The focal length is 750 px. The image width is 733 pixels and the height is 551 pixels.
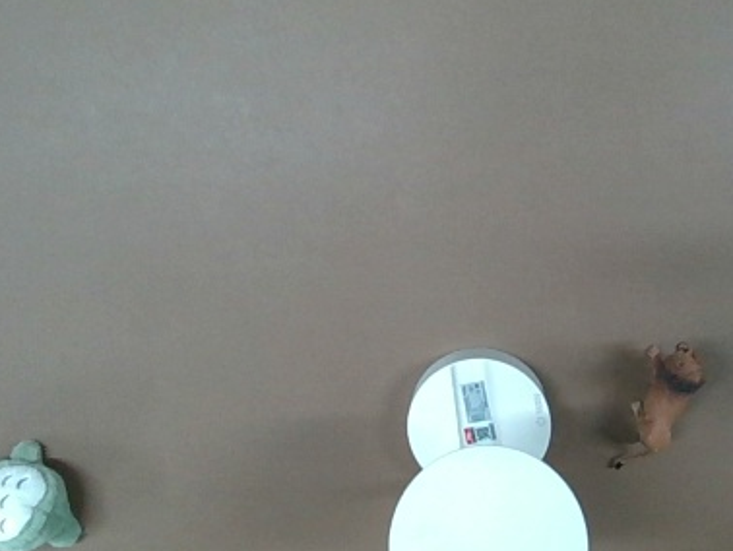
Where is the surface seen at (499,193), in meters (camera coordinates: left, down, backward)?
(-0.108, -0.066, -0.606)

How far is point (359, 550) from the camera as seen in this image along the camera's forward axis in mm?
666

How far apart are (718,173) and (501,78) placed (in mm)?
190

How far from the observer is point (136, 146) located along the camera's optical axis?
0.641 m

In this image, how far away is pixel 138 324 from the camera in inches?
26.09

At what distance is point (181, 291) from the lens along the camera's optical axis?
2.143 ft

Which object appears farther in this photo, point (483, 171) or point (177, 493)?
point (177, 493)

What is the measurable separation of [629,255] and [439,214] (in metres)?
0.160

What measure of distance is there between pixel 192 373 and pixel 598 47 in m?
0.428

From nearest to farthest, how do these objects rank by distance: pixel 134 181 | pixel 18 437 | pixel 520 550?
pixel 520 550 < pixel 134 181 < pixel 18 437

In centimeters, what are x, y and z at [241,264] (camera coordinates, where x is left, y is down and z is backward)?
(10.2, -0.8, -64.3)

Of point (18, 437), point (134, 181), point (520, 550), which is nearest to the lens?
point (520, 550)

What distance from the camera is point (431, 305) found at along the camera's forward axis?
0.626 metres

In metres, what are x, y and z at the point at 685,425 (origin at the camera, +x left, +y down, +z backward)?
(-0.274, 0.129, -0.611)

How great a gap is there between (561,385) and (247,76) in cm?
35.8

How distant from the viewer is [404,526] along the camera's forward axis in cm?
43.2

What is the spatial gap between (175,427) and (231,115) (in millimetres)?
270

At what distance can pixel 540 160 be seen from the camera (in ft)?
1.962

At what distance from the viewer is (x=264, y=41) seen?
2.017 feet

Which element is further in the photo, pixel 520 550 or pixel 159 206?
pixel 159 206

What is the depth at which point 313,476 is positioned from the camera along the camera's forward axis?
66.2 cm

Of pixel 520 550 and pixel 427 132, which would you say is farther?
pixel 427 132

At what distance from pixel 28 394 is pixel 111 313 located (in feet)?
0.353
